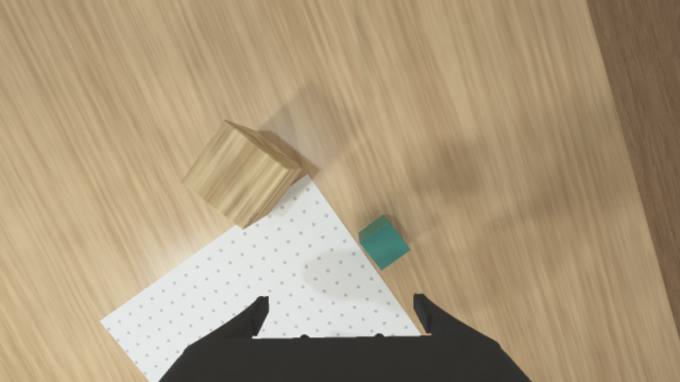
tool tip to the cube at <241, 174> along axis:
0.014 meters
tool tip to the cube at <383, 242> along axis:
0.037 meters
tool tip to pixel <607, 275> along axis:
0.058 meters
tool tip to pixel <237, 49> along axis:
0.073 meters
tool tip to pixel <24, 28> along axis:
0.082 meters
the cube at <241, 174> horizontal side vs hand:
Left
